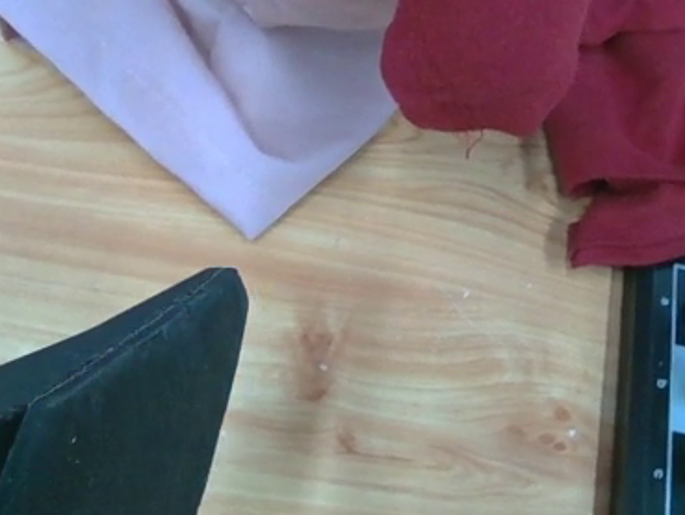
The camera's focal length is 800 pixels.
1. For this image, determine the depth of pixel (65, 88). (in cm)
Roughly 31.9 cm
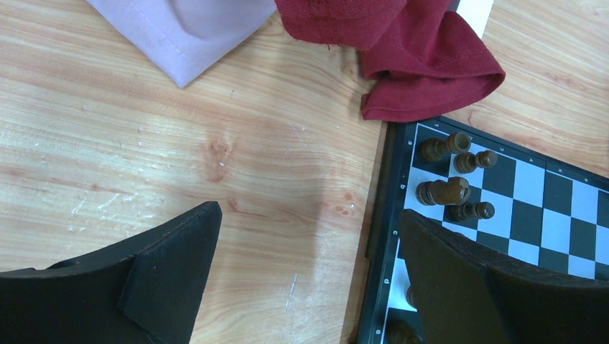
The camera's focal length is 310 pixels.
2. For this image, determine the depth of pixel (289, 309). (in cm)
Roughly 19.5 cm
